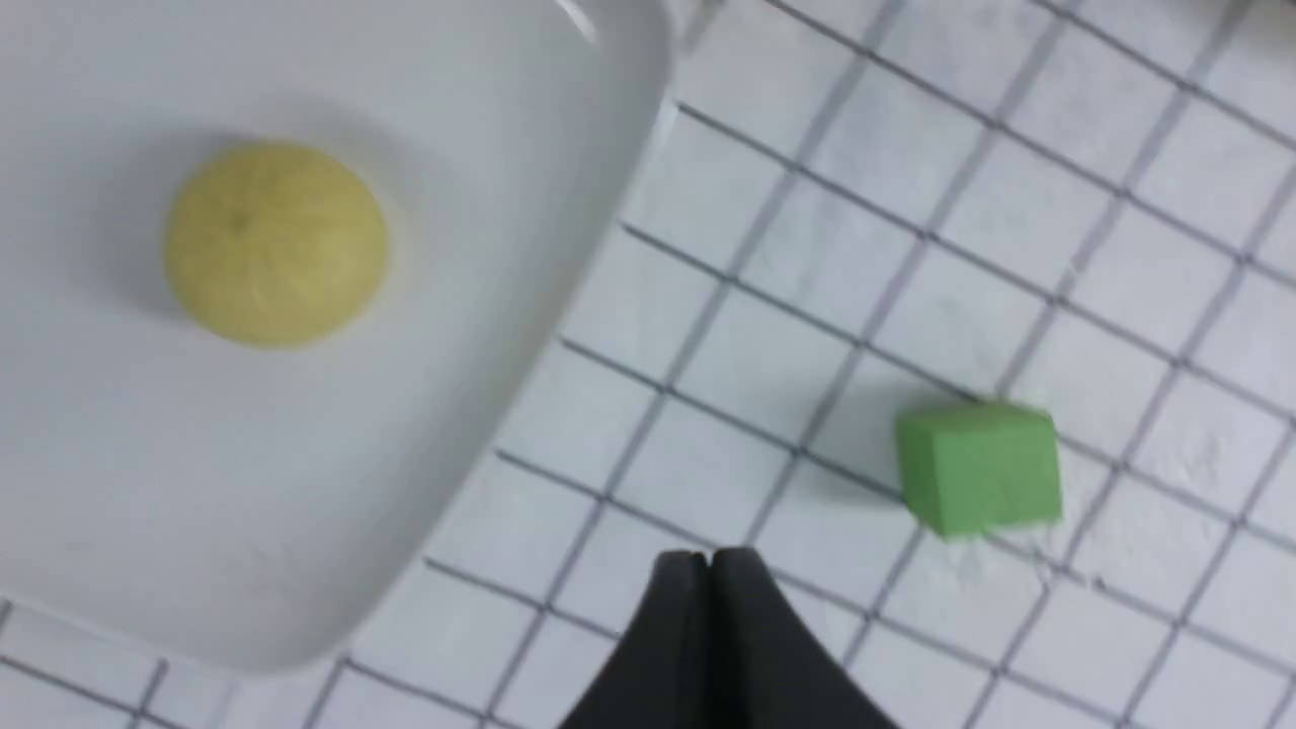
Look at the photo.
Q1. If the image centre were the origin and the x-axis pointed right, would the white square plate at (231, 477)'s x value be positive or negative? Return JSON.
A1. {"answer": "negative"}

Q2. Laying a cloth over one half of the frame, right or left, which half leaves the part of the white square plate at (231, 477) uncovered? Return JSON.
A2. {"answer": "right"}

Q3. On a mirror-reversed display of this view, which side of the pale yellow-green bun would the green cube at (978, 449) show up on, left or right? Return JSON.
A3. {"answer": "left"}

Q4. If you scatter-plot the objects' pixel coordinates on matplotlib's default y-up axes without inverting them, which of the green cube at (978, 449) or the pale yellow-green bun is plotted lower? Return JSON.
A4. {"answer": "the pale yellow-green bun"}

Q5. If the arm slides the green cube at (978, 449) to the right in the image, does that move it toward or away from the pale yellow-green bun? Return JSON.
A5. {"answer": "away from"}

Q6. Using the usual image convention with the origin at the top-left corner, which has a greater row index: the pale yellow-green bun or the green cube at (978, 449)? Return JSON.
A6. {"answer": "the green cube"}

